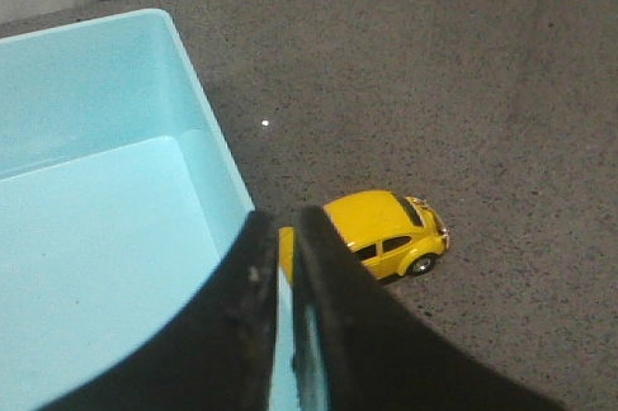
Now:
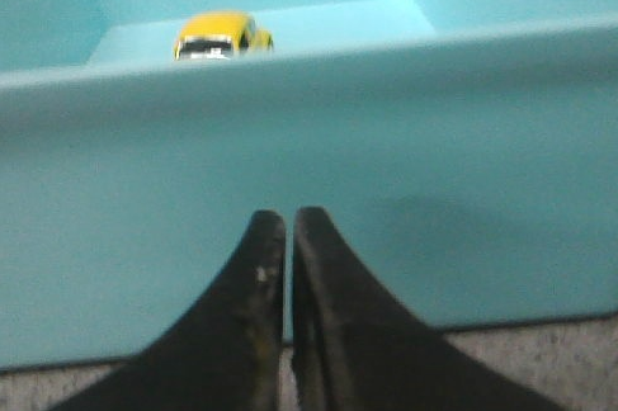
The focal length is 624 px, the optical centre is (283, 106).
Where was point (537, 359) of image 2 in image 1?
out of view
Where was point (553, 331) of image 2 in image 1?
out of view
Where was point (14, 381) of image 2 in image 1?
out of view
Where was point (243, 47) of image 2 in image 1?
hidden
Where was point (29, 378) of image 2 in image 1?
out of view
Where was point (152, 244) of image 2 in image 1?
out of view
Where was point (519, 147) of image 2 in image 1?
out of view
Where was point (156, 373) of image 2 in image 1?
on the gripper
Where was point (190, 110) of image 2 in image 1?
out of view
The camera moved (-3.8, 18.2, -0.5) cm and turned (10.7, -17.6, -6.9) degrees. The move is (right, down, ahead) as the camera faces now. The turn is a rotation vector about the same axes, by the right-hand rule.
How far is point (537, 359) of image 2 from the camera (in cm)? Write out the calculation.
In image 1: out of view, so can't triangulate
Depth by eye: about 17.7 cm
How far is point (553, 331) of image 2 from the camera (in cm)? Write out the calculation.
In image 1: out of view, so can't triangulate
Depth by eye: about 18.5 cm
